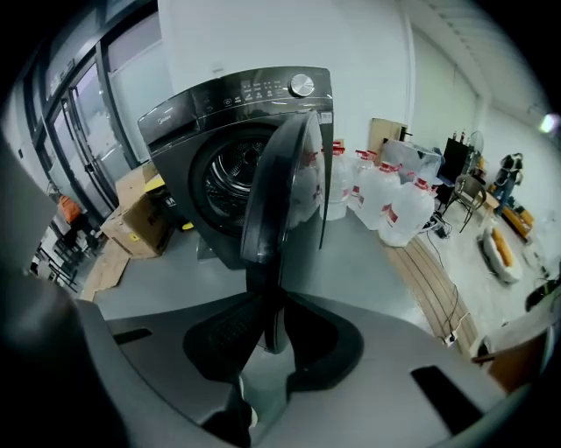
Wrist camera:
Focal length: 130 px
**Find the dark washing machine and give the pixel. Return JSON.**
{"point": [230, 115]}

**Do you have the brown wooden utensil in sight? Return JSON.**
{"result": false}

